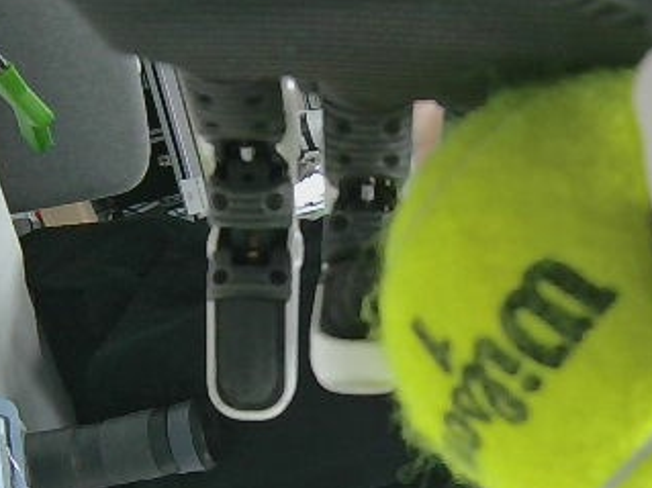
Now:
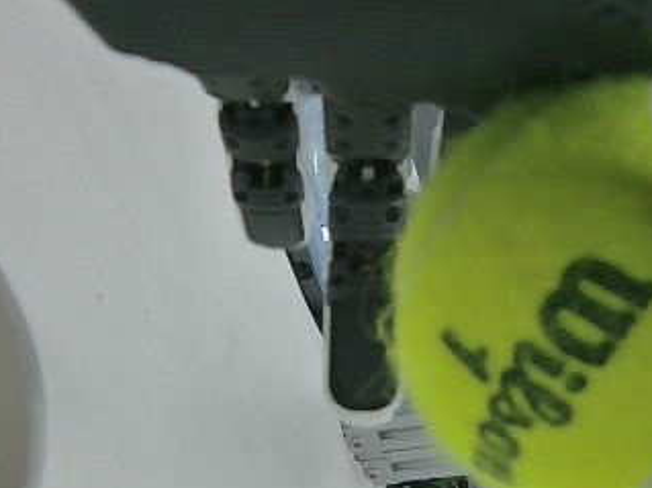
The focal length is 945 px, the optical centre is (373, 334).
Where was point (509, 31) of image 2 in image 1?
on the gripper
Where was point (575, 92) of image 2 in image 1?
moved
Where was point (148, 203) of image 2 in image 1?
out of view
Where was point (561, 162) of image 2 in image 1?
moved
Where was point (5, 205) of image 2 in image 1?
out of view
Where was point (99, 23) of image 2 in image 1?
on the gripper
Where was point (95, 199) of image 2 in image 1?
out of view
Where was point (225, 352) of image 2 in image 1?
out of view
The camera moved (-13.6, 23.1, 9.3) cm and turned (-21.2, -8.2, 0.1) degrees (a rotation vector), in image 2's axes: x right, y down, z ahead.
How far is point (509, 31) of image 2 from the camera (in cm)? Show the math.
In image 1: it moves with the camera, so can't triangulate
Depth ≈ 9.1 cm
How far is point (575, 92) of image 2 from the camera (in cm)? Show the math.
In image 1: it moved, so can't triangulate
Depth ≈ 10.0 cm
